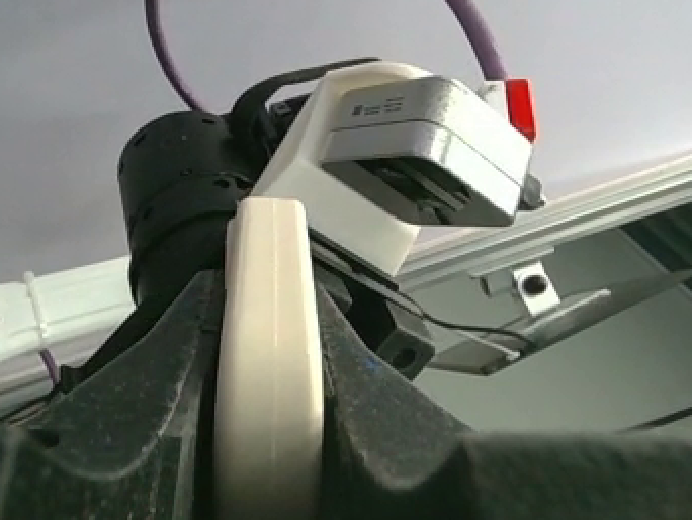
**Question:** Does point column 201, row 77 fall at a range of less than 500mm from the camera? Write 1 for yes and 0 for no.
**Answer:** 0

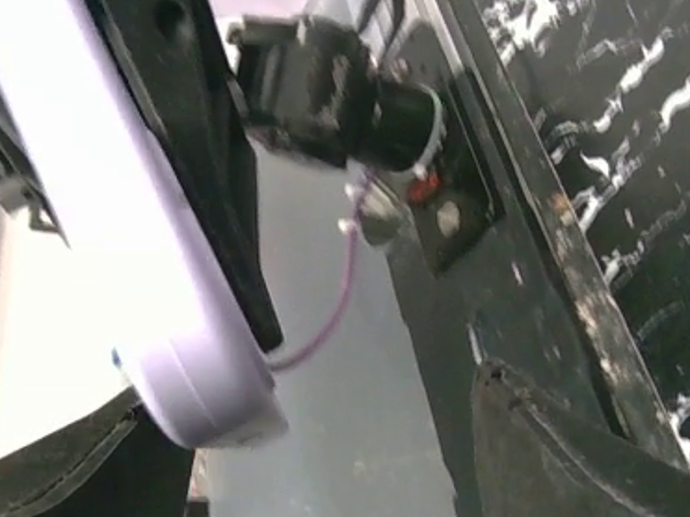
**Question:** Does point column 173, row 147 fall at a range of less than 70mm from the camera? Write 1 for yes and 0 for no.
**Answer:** 0

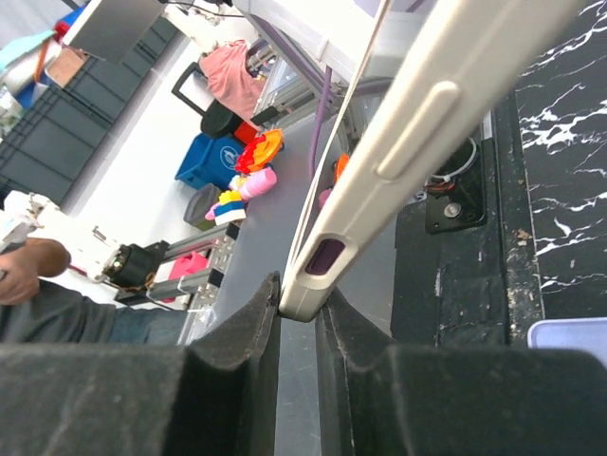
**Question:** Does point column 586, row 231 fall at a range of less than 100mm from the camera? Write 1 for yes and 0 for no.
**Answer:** 0

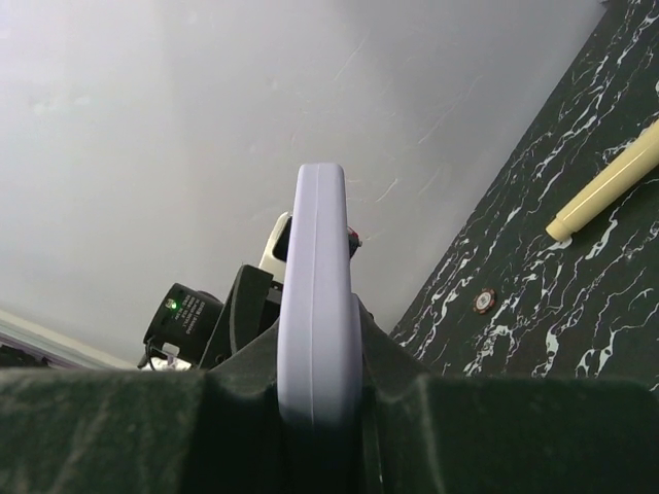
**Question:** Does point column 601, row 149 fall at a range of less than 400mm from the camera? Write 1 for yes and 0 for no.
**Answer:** 0

